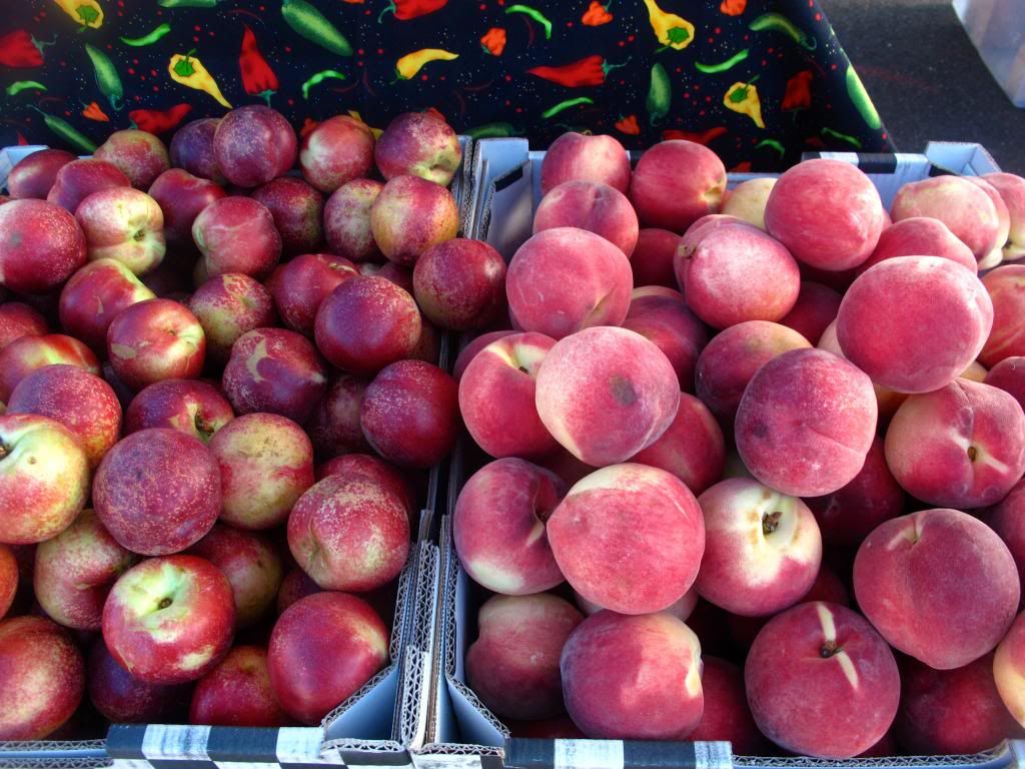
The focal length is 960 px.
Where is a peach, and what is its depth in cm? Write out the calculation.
Pixel: (914, 322)
Opposite edges: (837, 336), (992, 305)
Apparent size = sqrt((992 - 837)**2 + (336 - 305)**2) = 158 px
Actual size ~ 7.5 cm
Depth = focal length * actual size / apparent size = 960 * 7.5 / 158 = 45.6 cm
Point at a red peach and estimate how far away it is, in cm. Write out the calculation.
Pixel: (938, 589)
Opposite edges: (862, 544), (1008, 628)
Apparent size = sqrt((1008 - 862)**2 + (628 - 544)**2) = 168 px
Actual size ~ 7.4 cm
Depth = focal length * actual size / apparent size = 960 * 7.4 / 168 = 42.3 cm
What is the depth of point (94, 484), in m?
0.47
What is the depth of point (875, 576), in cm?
44.1
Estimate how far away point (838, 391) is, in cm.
43.8
